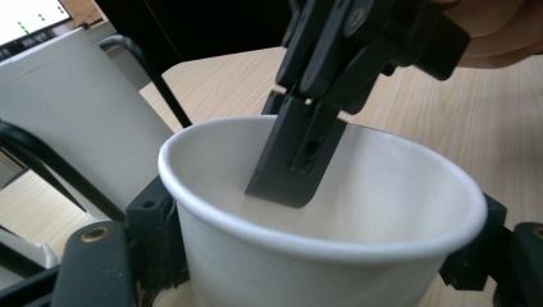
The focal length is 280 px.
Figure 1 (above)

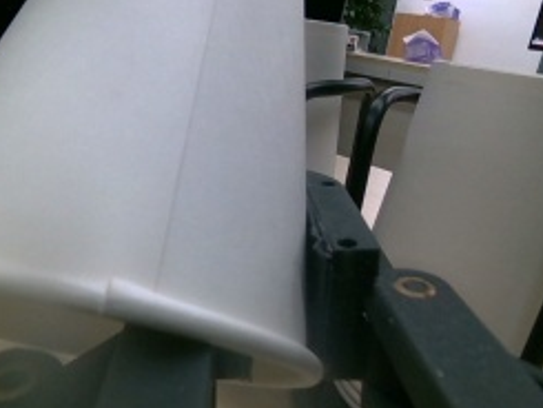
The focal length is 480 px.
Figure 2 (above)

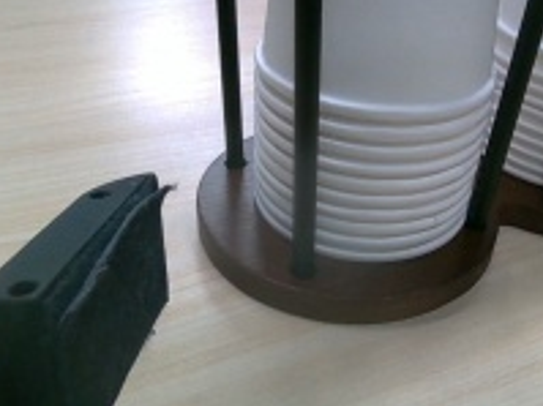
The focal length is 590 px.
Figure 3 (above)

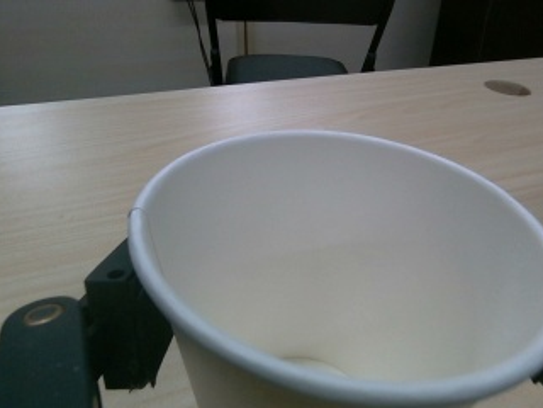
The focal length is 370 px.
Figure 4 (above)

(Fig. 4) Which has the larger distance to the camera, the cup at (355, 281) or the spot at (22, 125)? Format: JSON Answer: {"estimate": "spot at (22, 125)"}
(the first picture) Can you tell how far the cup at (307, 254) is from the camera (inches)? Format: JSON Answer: {"estimate_in": 1.7}
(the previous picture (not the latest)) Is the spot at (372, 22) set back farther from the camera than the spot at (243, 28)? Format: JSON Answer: {"estimate": false}
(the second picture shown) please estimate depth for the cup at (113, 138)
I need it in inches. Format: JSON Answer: {"estimate_in": 2.6}
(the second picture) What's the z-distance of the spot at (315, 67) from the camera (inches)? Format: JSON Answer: {"estimate_in": 8.0}
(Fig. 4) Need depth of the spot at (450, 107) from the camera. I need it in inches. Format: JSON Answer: {"estimate_in": 13.7}
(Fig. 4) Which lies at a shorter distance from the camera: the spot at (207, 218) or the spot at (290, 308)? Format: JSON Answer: {"estimate": "spot at (207, 218)"}
